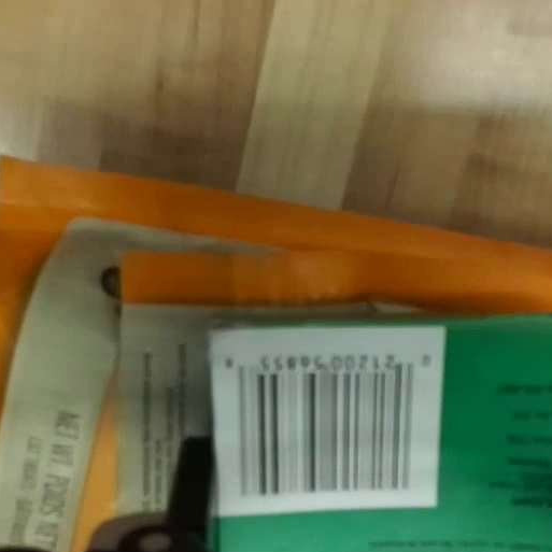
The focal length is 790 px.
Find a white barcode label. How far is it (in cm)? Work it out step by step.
Pixel: (323, 391)
Edge pixels: (213, 423), (439, 416)
Size in pixels = sqrt((439 - 213)^2 + (423 - 416)^2) = 226 px
Physical size: about 4.2 cm
Distance from the camera = focal length * physical size / size in pixels = 790 * 4.2 / 226 = 14.7 cm
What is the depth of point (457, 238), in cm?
18.2
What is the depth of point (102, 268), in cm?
17.4
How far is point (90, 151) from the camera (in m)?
0.202
